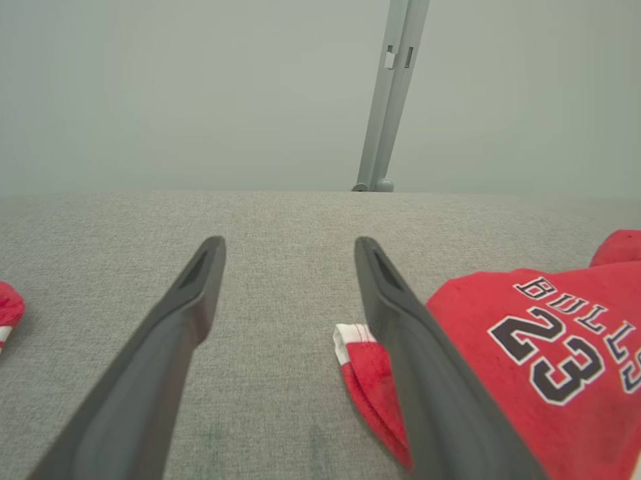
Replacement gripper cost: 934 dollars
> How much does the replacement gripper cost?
934 dollars
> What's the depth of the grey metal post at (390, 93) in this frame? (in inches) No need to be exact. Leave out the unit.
24
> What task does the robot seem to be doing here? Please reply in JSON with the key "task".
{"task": "handling clothing on a grey surface, possibly picking up or folding it"}
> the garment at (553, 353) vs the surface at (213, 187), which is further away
surface at (213, 187)
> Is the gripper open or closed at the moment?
It is open.
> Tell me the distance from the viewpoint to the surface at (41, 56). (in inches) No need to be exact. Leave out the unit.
18
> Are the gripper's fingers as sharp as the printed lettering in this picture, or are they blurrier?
The gripper's fingers are blurrier than the printed lettering, which is fairly sharp.
